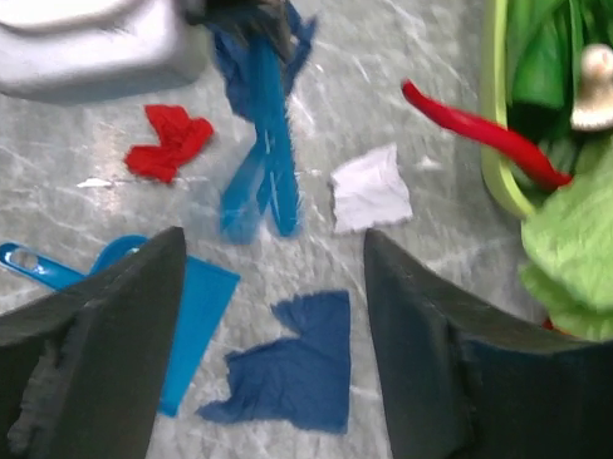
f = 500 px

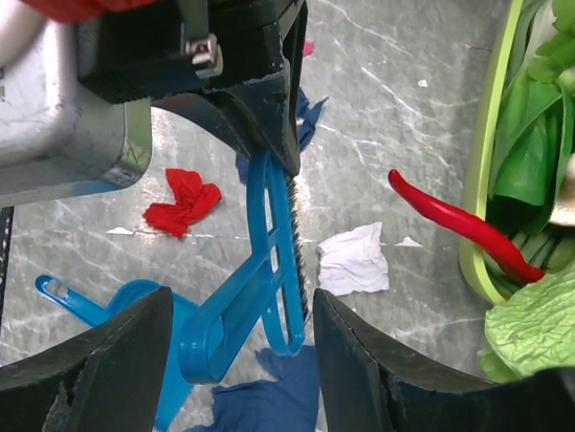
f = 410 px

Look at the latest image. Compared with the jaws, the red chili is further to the right in the image.
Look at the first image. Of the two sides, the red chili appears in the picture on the right.
